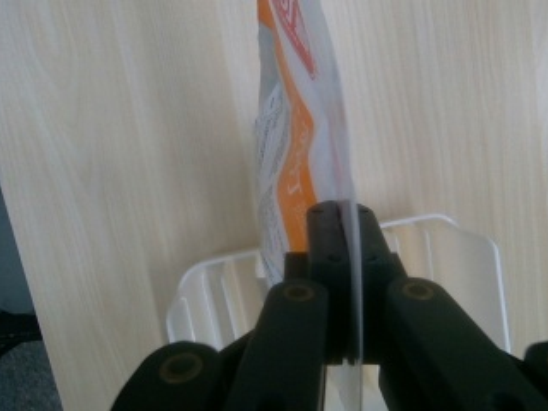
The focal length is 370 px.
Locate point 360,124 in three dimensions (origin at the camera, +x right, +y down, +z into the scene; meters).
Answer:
(0.078, -0.073, 0.329)

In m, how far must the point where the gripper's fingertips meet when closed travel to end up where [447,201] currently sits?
0.278

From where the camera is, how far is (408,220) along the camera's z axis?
28.6cm

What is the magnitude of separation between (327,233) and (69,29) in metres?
0.304

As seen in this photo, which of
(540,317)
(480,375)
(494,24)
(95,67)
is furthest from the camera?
(540,317)

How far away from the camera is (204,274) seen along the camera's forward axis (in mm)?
328

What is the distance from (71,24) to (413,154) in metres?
0.303

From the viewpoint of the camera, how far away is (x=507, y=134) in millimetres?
346

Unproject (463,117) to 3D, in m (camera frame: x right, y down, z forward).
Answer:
(0.179, -0.084, 0.339)

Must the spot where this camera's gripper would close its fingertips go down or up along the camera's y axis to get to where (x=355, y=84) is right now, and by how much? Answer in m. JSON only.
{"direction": "up", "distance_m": 0.114}

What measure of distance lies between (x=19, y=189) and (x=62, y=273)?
0.074m

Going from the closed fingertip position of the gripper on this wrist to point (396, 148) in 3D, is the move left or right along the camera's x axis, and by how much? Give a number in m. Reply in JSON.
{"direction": "right", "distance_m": 0.095}

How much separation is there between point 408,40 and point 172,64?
207 millimetres

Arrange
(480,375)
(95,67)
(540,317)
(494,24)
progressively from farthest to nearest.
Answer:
(540,317)
(494,24)
(95,67)
(480,375)

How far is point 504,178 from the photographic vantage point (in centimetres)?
35.0

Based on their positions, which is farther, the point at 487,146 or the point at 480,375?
the point at 487,146

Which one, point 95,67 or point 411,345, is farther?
point 95,67

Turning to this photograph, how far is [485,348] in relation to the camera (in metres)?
0.054

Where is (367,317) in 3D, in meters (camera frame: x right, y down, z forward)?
(0.020, 0.023, 0.077)

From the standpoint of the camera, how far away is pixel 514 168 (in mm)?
350

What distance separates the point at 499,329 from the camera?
266mm

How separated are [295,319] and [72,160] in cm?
29.9

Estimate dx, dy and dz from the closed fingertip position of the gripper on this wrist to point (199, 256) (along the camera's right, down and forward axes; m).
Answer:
(-0.081, 0.037, 0.215)

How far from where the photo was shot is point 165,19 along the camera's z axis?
30.5 cm

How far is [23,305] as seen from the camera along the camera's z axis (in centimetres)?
39.2

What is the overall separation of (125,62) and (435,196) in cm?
29.4

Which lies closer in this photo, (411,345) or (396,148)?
(411,345)
